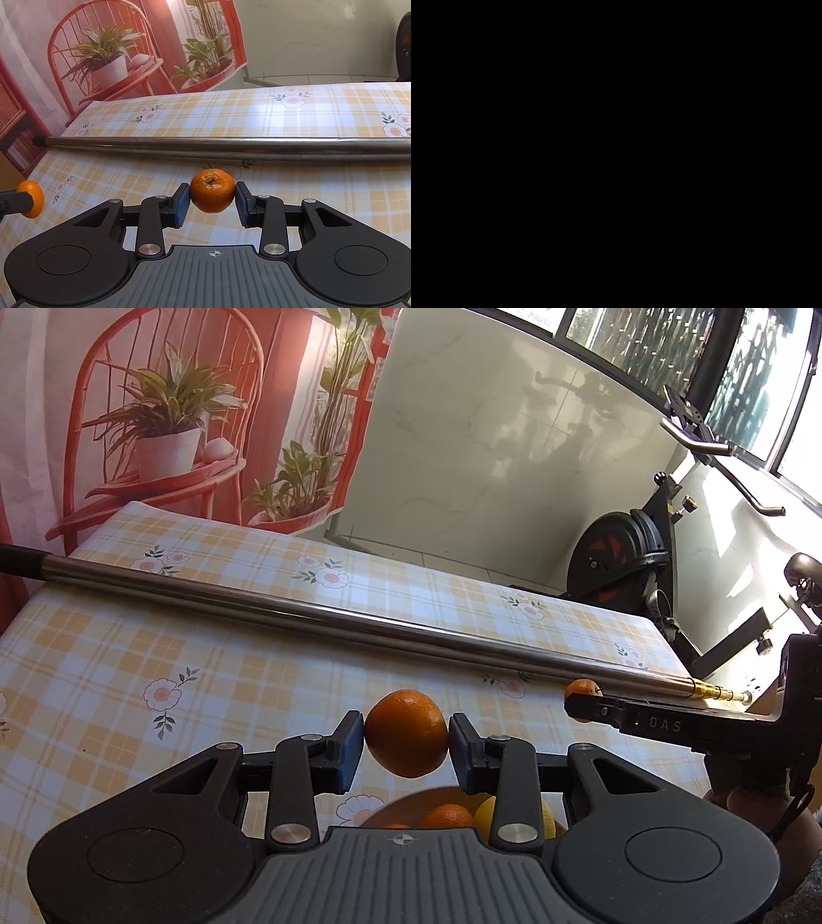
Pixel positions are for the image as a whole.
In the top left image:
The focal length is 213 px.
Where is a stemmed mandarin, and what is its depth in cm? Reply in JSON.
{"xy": [212, 190], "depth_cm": 13.1}
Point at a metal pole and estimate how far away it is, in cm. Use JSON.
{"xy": [250, 148], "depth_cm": 23.9}
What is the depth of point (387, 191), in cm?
16.3
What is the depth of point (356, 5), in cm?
82.9
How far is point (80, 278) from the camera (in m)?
0.038
